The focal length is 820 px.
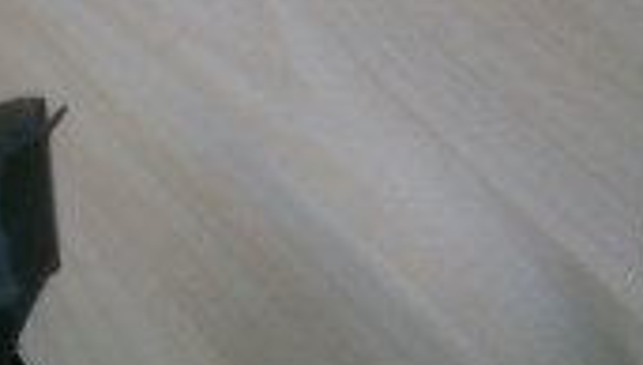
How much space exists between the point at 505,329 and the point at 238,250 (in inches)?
1.69

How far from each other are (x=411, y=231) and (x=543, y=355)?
2.6 cm

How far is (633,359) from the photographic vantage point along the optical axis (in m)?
0.123

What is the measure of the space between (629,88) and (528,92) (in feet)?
0.055

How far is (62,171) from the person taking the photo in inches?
5.62

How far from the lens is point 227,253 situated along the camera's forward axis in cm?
13.4

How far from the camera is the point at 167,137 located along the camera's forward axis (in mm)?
144

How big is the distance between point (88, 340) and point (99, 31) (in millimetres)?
58

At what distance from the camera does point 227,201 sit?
138 millimetres

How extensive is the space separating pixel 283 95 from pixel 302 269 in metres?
0.031

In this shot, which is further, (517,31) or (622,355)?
(517,31)

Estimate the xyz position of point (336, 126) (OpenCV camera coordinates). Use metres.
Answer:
(0.002, -0.010, 0.141)

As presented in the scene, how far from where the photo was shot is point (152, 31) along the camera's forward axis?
152 millimetres

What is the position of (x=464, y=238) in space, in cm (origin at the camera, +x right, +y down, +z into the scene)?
(2.2, 0.9, 13.2)

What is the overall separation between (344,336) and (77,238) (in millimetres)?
48

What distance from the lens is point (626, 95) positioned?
0.138 m

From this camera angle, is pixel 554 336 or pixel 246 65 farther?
pixel 246 65

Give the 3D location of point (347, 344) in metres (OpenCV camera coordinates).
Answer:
(0.004, 0.024, 0.127)

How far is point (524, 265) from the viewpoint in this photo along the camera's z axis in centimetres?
13.0

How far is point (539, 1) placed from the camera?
0.482 feet
